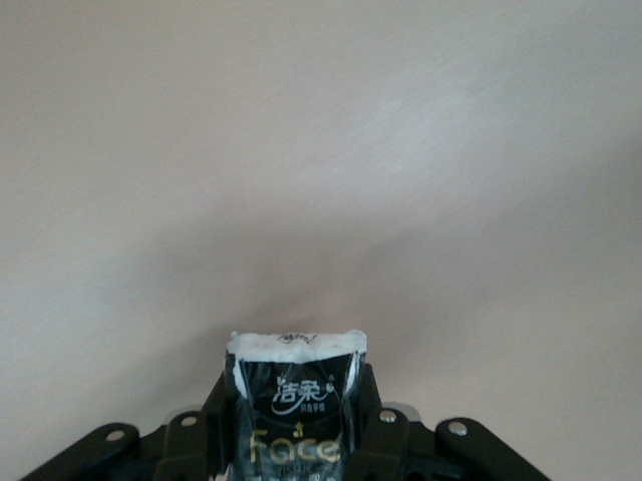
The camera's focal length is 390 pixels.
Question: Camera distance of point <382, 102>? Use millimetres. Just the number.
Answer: 207

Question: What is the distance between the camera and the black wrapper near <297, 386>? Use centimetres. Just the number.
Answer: 13.5

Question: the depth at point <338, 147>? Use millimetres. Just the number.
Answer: 210

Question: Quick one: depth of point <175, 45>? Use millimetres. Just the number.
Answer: 206

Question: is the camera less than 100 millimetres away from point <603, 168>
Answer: Nope

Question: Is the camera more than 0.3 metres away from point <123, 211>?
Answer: Nope

